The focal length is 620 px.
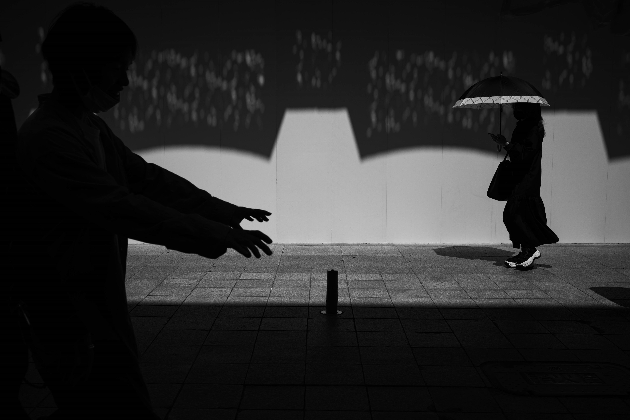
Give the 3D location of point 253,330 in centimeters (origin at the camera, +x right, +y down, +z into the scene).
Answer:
(-55, 107, 547)

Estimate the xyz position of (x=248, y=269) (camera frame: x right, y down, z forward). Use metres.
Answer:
(-0.88, 0.79, 8.13)

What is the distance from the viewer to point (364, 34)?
31.8ft

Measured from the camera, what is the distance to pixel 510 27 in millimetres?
9677

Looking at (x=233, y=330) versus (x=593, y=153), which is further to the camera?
(x=593, y=153)

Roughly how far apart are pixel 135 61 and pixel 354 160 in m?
3.72

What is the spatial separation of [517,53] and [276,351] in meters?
6.97

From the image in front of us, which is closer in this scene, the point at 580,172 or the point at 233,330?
the point at 233,330

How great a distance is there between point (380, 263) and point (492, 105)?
2639 millimetres

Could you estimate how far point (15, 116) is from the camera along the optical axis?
10.4 m

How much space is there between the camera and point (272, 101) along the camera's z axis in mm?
9793

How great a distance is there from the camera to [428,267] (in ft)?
27.2

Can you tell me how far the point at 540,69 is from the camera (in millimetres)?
9776

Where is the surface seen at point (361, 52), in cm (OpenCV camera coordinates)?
(73, -249, 971)

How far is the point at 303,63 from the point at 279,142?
4.26ft

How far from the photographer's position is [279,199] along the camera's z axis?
9.99 meters

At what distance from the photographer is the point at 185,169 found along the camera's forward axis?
10014 mm

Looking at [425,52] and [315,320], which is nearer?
[315,320]

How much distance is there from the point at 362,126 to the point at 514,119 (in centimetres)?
242

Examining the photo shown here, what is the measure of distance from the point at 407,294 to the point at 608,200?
5094 mm

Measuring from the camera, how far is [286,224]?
33.0ft
